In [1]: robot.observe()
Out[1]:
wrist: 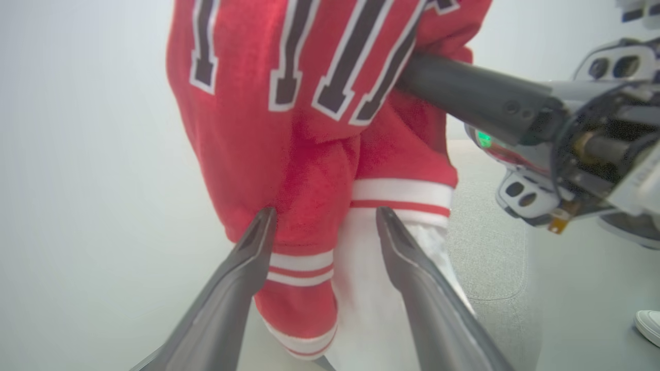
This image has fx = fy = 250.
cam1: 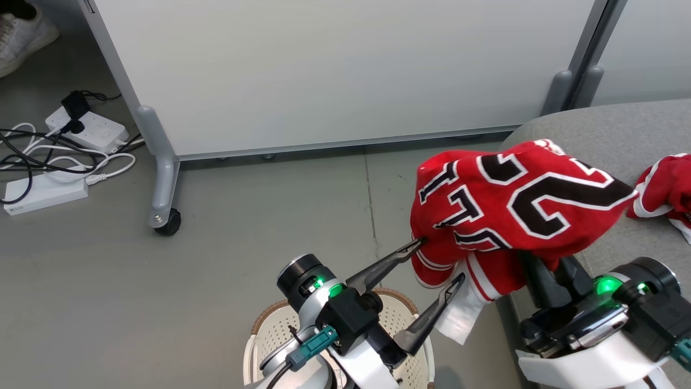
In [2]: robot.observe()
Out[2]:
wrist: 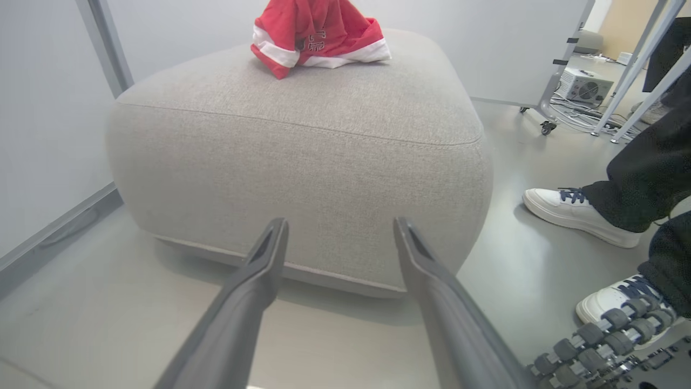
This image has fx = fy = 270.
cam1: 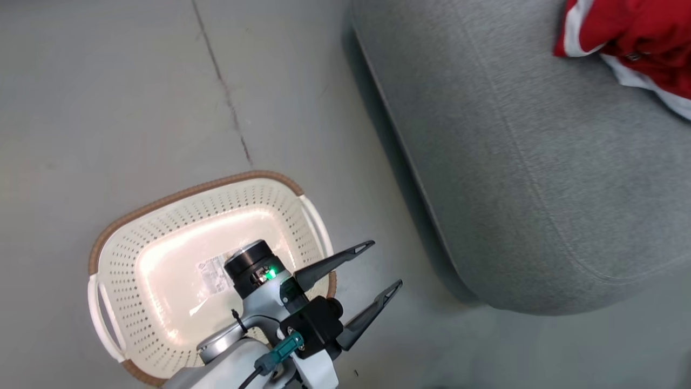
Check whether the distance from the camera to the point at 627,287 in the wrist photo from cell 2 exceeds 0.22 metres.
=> yes
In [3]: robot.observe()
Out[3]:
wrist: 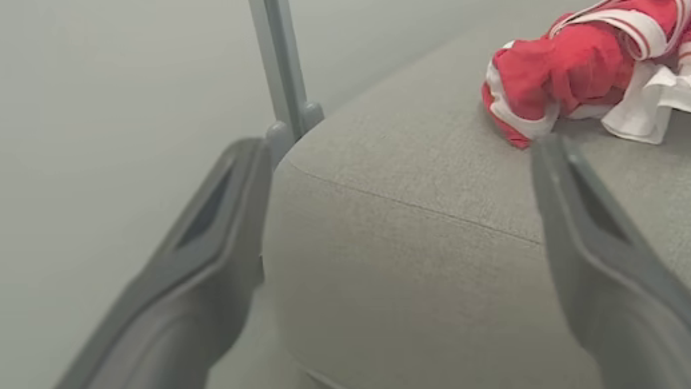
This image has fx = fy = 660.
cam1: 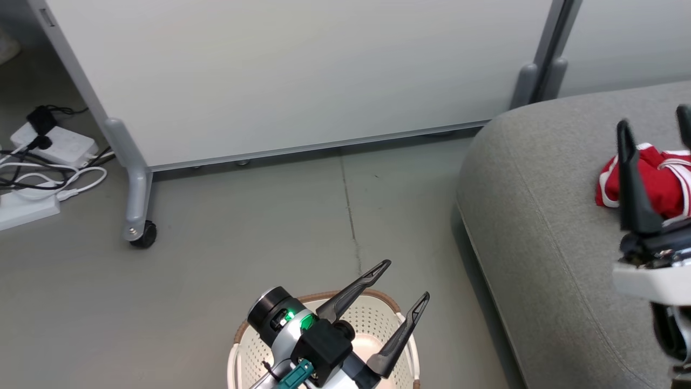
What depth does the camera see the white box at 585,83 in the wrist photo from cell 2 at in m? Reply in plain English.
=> 1.447 metres from the camera.
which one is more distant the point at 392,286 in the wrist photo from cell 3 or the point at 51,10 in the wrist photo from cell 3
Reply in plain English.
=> The point at 51,10 in the wrist photo from cell 3 lies farther out.
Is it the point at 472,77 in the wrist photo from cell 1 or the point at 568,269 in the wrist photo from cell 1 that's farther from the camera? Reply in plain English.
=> The more distant is the point at 568,269 in the wrist photo from cell 1.
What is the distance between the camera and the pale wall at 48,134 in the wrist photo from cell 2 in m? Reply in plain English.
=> Estimated at 0.459 metres.
